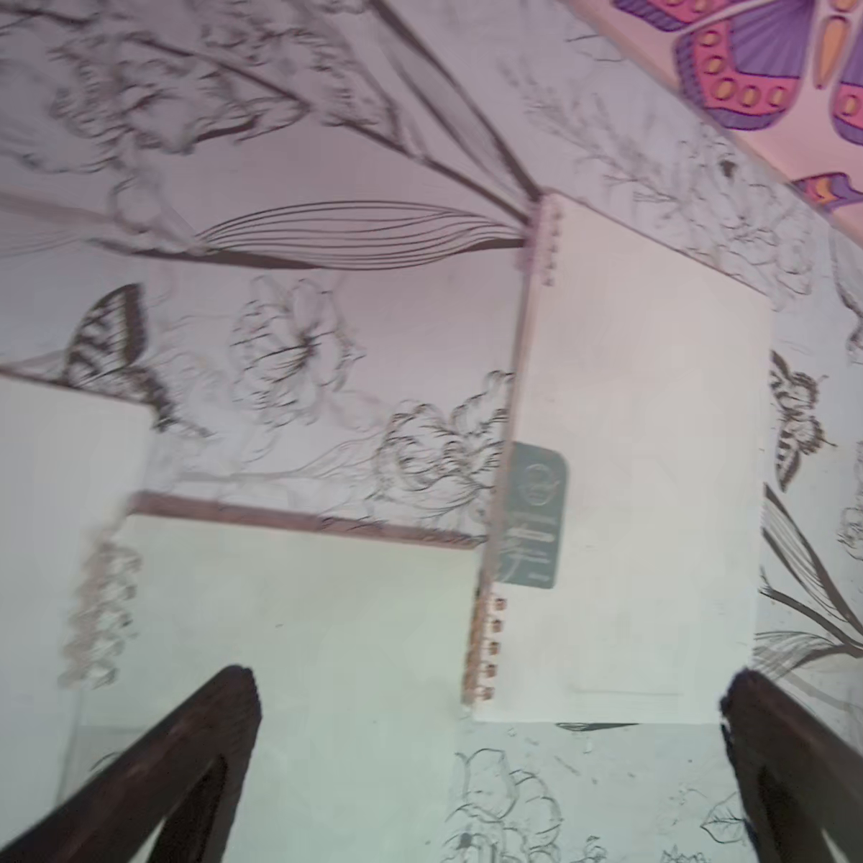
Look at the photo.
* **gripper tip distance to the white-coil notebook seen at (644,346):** 23.3 cm
